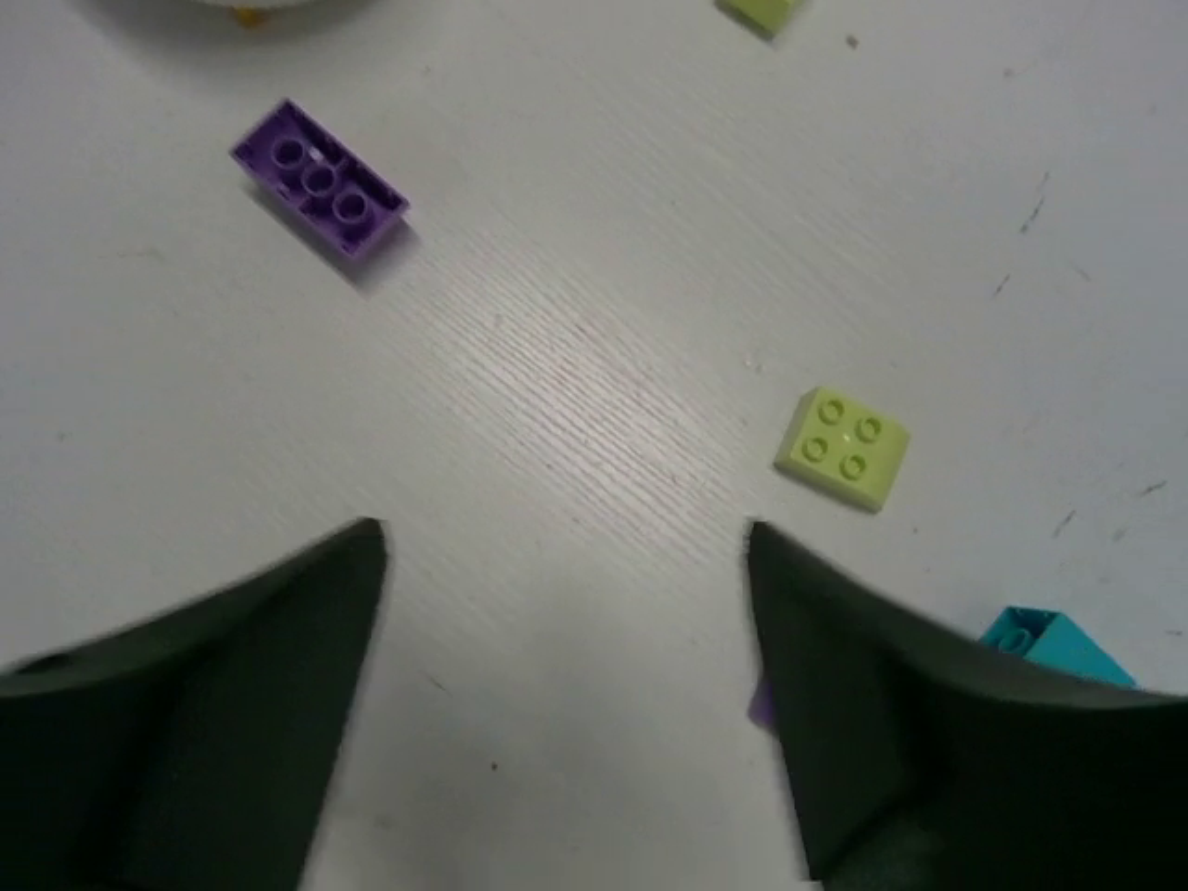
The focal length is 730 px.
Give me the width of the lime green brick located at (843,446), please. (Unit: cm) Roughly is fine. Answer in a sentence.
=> For the lime green brick located at (843,446), the width is 5 centimetres.
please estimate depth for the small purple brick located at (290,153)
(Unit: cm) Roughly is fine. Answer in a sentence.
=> Relative to the camera, the small purple brick located at (290,153) sits at a depth of 28 centimetres.
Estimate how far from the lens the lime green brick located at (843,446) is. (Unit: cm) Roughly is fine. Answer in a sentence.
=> From the viewpoint of this photo, the lime green brick located at (843,446) is 28 centimetres away.
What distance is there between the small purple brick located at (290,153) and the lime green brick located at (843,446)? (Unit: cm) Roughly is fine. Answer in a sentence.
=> distance from the small purple brick located at (290,153) to the lime green brick located at (843,446) is roughly 24 centimetres
